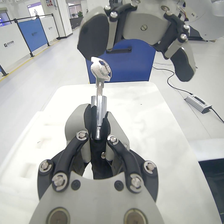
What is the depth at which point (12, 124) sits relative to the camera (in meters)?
1.165

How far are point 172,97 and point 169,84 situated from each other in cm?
34.4

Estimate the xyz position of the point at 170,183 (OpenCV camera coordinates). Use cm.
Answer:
(15.4, 18.7, 27.1)

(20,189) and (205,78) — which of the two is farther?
(205,78)

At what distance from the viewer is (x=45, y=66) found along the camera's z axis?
2.549 metres

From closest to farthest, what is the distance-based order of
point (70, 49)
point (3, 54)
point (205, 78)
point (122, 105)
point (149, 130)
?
point (149, 130) → point (122, 105) → point (205, 78) → point (3, 54) → point (70, 49)

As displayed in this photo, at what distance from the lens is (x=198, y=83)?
1741 millimetres

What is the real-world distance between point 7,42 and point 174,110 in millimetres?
4334

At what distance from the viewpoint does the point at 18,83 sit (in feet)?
6.445

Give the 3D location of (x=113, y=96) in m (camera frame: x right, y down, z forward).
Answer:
(0.008, -0.082, 0.542)

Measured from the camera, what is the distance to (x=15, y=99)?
5.137ft

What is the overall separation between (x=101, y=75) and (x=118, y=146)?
3.39 inches

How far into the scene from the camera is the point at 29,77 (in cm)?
215.9

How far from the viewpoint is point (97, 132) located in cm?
10.5

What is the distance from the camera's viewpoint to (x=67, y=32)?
5.008 meters

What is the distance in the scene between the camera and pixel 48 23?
399.2 centimetres

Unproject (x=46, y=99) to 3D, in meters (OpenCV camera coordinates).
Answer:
(-1.061, -0.206, 1.531)

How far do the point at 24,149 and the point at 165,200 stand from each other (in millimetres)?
437

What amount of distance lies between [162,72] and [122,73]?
5.489ft

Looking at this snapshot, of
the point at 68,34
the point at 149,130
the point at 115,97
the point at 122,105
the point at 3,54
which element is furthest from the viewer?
the point at 68,34

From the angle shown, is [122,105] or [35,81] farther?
[35,81]

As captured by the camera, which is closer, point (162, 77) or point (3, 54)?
point (162, 77)

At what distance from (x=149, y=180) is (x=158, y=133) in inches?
13.81
